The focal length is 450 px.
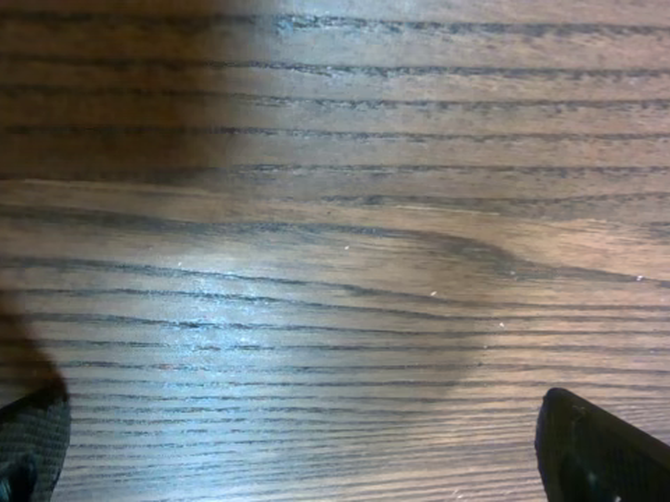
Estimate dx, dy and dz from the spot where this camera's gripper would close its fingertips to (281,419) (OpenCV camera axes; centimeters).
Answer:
(-0.4, 0.8, 1.7)

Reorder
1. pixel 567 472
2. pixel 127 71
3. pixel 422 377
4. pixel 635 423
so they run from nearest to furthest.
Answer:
pixel 127 71 → pixel 567 472 → pixel 422 377 → pixel 635 423

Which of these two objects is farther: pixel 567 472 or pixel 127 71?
pixel 567 472

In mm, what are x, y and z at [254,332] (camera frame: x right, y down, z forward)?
(-18, 18, 97)

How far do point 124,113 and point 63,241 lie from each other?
0.026 metres

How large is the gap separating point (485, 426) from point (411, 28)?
0.362 feet

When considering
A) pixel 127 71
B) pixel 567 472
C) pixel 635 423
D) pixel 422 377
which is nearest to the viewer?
pixel 127 71

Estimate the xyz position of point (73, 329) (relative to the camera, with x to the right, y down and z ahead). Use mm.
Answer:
(-52, 16, 85)

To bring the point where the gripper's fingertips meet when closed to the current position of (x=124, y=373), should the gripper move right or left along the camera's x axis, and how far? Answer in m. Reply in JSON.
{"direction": "left", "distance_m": 0.035}

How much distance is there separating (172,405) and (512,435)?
0.334 feet

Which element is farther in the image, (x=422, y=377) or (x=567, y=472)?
(x=422, y=377)

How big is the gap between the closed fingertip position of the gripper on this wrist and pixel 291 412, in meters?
0.018

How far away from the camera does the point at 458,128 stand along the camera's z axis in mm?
89

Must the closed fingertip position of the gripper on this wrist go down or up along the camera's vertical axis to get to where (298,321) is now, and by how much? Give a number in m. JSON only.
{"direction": "up", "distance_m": 0.018}

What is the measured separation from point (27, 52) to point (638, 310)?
0.494 feet

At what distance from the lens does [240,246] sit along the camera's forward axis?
0.087 m

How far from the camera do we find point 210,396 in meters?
0.102

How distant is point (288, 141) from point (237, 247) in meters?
0.023

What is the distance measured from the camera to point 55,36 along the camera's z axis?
2.47 inches

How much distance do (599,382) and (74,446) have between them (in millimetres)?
144

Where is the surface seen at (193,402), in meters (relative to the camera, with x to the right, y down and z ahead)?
(-0.033, 0.035, 0.102)

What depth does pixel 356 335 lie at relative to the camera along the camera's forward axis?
4.16 inches

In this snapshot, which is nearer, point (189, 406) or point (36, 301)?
point (36, 301)

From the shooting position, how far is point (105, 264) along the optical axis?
0.265 ft

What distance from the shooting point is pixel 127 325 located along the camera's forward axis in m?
0.088

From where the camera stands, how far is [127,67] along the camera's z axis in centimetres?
6.7

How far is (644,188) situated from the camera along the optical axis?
0.358 ft
